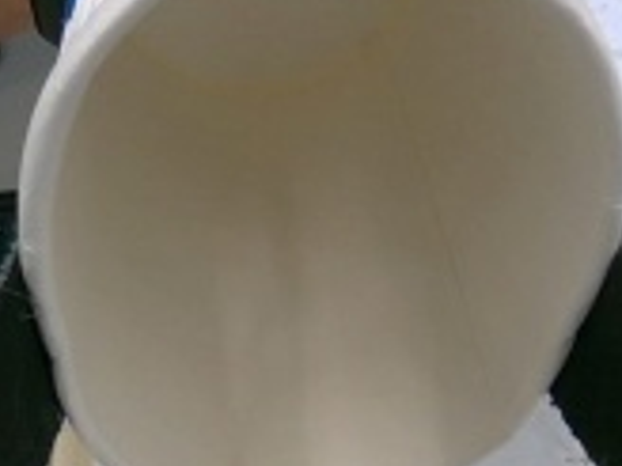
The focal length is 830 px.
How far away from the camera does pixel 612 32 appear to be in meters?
0.475

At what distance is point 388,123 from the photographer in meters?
0.134

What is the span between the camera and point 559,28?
0.081 metres

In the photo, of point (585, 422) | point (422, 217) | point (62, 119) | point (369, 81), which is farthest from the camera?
point (369, 81)

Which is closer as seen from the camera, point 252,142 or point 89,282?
point 89,282

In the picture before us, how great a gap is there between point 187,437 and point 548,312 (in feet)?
0.150

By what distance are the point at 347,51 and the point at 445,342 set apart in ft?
0.195

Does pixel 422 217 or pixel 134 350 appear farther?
pixel 422 217

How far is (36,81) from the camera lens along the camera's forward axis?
1942 mm

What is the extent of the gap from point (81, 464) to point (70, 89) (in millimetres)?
203

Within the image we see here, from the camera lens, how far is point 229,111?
0.494 feet

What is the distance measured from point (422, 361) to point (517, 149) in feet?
0.100

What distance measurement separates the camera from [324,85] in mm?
149

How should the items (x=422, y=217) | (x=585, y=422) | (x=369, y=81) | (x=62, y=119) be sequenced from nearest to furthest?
(x=62, y=119), (x=585, y=422), (x=422, y=217), (x=369, y=81)

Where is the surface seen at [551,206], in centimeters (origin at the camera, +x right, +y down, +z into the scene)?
(2.7, -0.3, 9.6)

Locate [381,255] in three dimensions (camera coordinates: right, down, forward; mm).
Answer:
(10, 4, 124)

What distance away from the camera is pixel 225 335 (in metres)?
0.115

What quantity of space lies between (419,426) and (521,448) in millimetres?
152

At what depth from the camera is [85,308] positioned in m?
0.091

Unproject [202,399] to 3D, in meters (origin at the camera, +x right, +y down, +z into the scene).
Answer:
(-0.014, 0.022, 0.104)

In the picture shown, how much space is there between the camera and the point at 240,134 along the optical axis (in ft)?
0.485

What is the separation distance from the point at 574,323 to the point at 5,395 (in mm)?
63

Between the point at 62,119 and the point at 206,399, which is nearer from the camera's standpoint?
the point at 62,119
